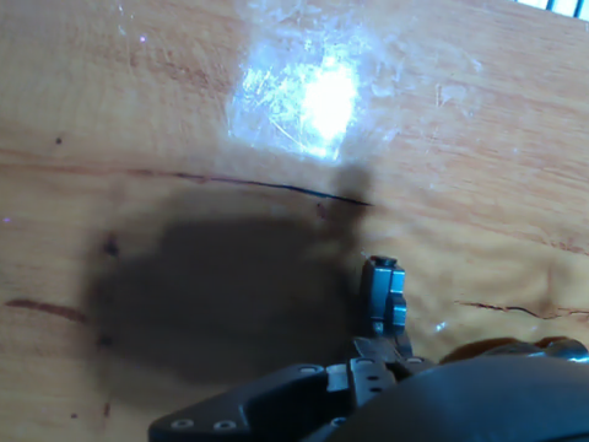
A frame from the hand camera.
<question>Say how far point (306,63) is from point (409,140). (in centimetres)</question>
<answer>9.5</answer>
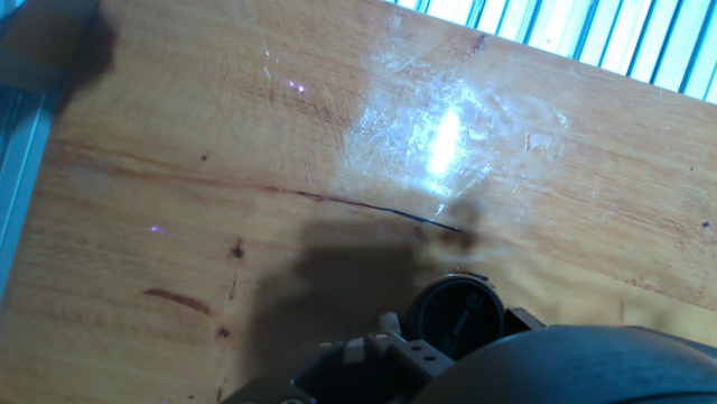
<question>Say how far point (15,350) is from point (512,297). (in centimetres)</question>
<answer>44.9</answer>
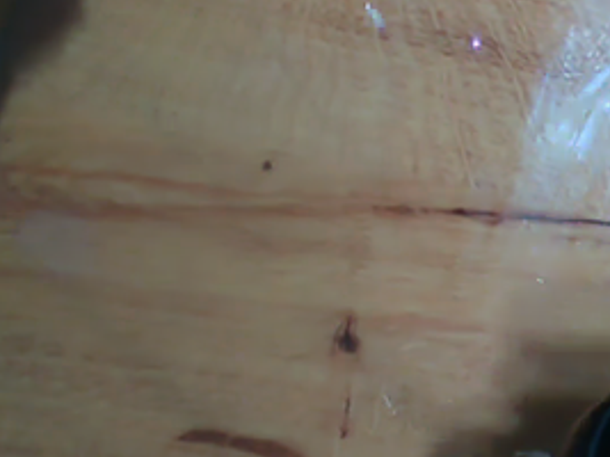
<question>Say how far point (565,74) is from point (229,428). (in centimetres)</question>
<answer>21.7</answer>
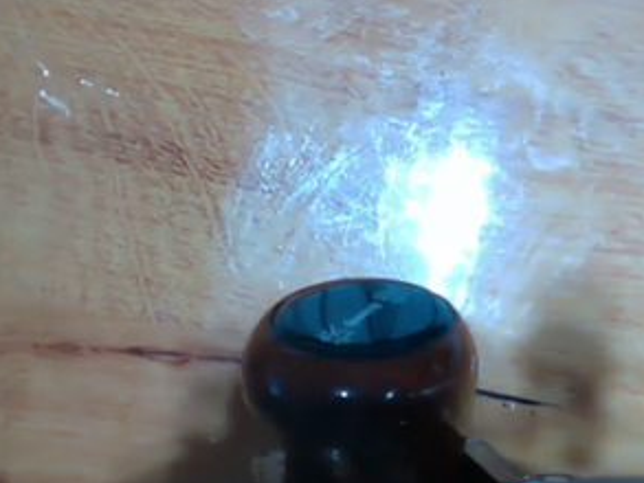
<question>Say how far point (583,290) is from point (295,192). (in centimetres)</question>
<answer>10.4</answer>
